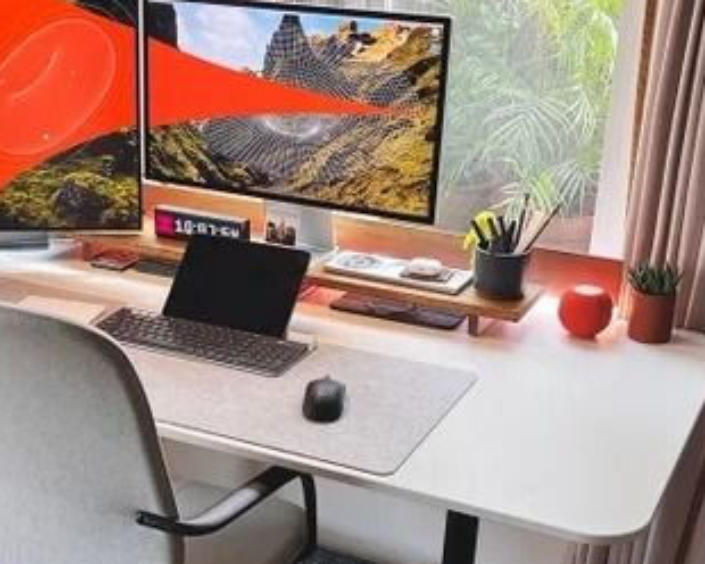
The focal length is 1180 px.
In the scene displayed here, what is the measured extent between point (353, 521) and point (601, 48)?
3.75 ft

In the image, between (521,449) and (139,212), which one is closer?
(521,449)

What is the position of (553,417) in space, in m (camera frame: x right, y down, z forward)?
(0.31, 0.21, 1.88)

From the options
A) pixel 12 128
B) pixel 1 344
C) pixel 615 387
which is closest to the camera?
pixel 1 344

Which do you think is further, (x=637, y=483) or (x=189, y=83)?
(x=189, y=83)

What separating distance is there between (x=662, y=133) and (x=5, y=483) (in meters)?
1.28

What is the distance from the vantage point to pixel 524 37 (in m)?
2.37

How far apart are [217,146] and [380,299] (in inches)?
17.5

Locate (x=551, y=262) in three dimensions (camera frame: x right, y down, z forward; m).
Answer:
(0.39, -0.04, 2.39)

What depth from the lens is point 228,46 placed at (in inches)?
89.5

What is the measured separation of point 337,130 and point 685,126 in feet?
2.01

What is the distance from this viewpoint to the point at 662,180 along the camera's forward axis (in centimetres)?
217

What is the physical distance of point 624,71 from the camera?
2256mm

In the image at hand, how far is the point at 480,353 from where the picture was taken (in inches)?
83.3

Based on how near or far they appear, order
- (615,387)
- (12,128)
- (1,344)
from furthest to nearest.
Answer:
1. (12,128)
2. (615,387)
3. (1,344)

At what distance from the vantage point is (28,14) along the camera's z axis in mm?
2350

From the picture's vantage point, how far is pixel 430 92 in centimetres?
214

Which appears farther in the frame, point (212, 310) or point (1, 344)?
point (212, 310)

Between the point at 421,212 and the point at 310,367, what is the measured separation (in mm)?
393

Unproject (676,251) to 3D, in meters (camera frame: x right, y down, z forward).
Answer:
(0.58, -0.05, 2.19)

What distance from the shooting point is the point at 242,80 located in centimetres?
228

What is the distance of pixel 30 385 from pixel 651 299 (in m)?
1.12

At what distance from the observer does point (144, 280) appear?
7.83ft
